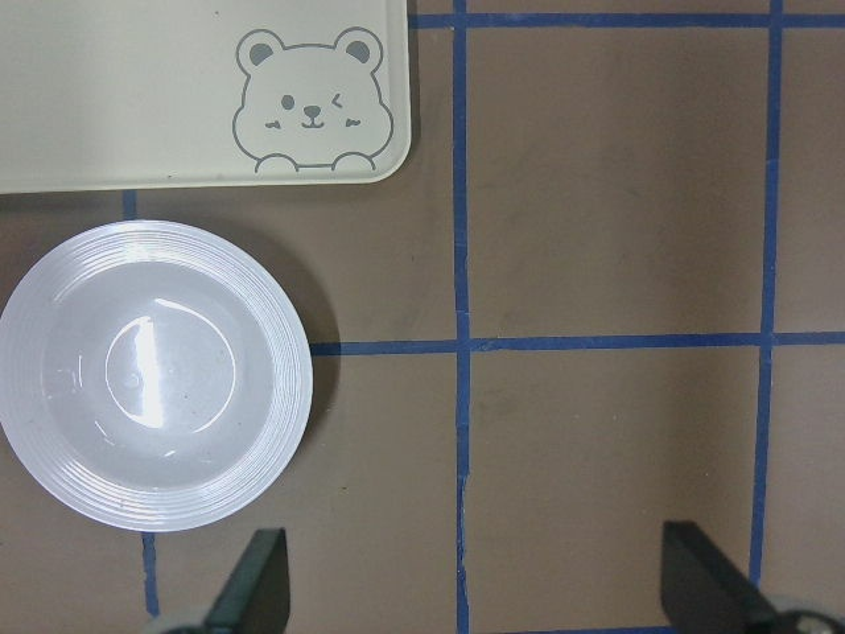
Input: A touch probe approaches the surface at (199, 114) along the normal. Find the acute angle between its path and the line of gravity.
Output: 0 deg
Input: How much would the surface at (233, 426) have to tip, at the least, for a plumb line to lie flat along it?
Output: 62 deg
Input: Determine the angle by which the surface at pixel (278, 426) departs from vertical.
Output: 81 deg
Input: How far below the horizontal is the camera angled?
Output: 84 deg
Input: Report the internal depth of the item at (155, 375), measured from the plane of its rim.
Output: 2.6cm
